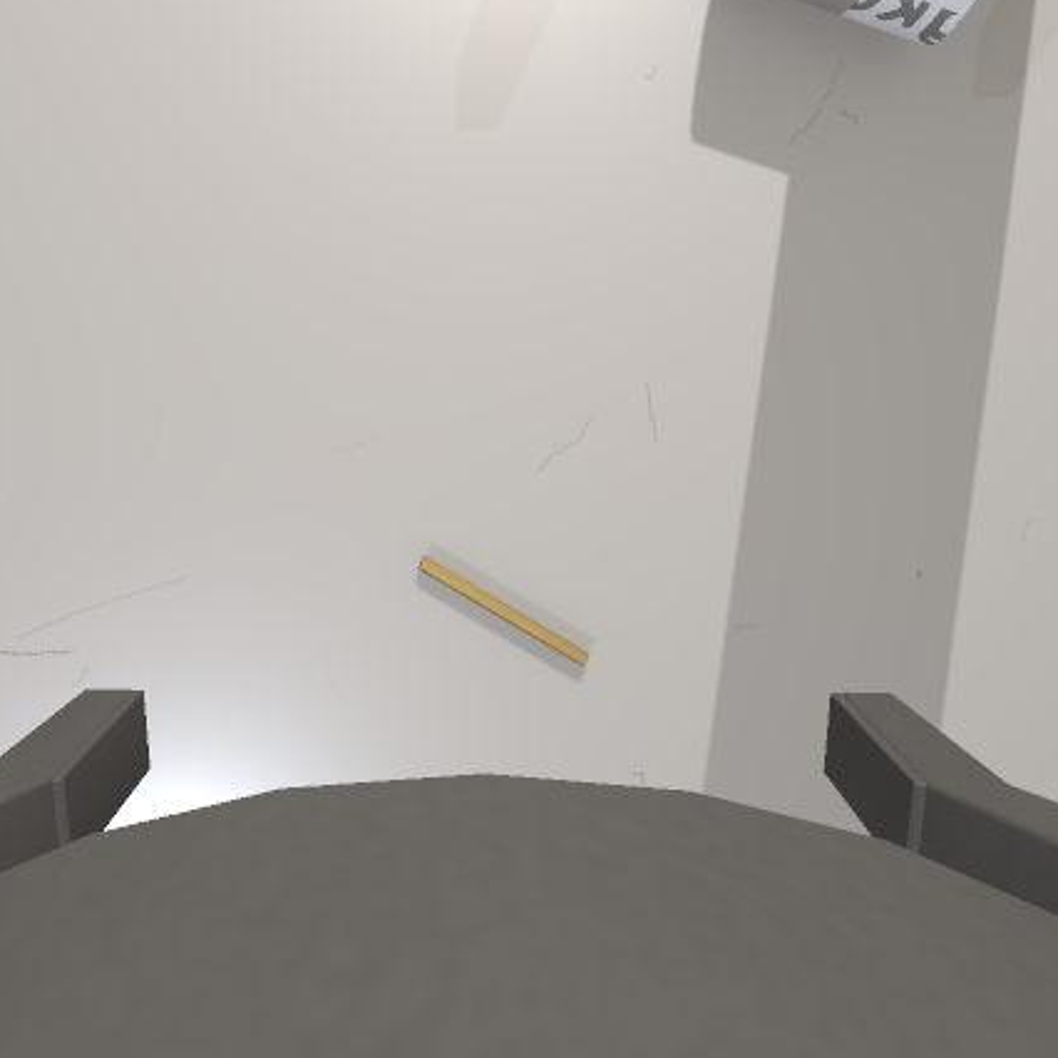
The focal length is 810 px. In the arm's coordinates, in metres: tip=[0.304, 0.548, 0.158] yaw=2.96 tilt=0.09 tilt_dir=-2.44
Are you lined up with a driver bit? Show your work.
Driver bit: pixel (502, 609)
Going straight down, the gripper lands at: (464, 572)
Offset right in the picture ~ 0.010 m
Offset up in the picture ~ -0.008 m
Picture right, in the arm's axes = (cos(yaw), sin(yaw)) = (cos(2.96), sin(2.96)) = (-0.984, 0.181)
Picture up, in the arm's axes = (-sin(yaw), cos(yaw)) = (-0.181, -0.984)
Move = offset right * picture right + offset up * picture up = 0.010 * (-0.984, 0.181) + (-0.008) * (-0.181, -0.984) = (-0.008, 0.010) m
New position = tip + move = (0.304, 0.548) + (-0.008, 0.010) = (0.296, 0.558) m
Length of the move = sqrt((-0.008)**2 + 0.010**2) = 0.013 m
Lined up (within 0.02 m)? 0.013 < 0.02, so yes
